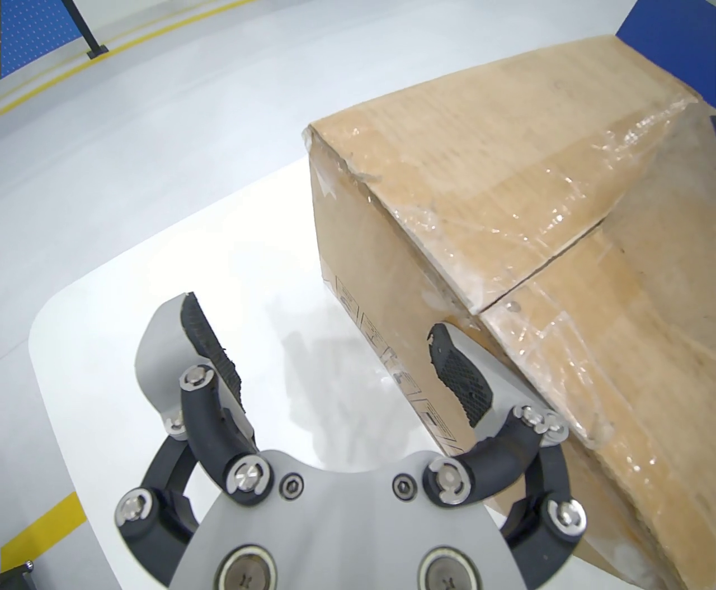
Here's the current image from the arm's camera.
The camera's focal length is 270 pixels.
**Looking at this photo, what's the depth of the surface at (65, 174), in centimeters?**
120.2 cm

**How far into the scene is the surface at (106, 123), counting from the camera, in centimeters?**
134.4 cm

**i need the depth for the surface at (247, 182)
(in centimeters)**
119.8 cm

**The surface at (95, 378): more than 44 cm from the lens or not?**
No

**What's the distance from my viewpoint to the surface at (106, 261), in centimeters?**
103.3 cm

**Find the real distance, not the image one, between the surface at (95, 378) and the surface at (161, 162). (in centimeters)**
141.0 cm

